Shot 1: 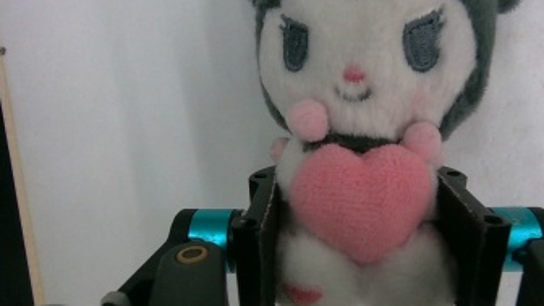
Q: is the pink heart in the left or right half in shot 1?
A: right
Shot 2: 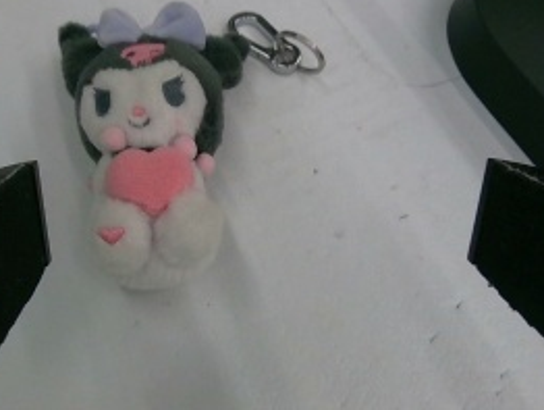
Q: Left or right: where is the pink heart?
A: left
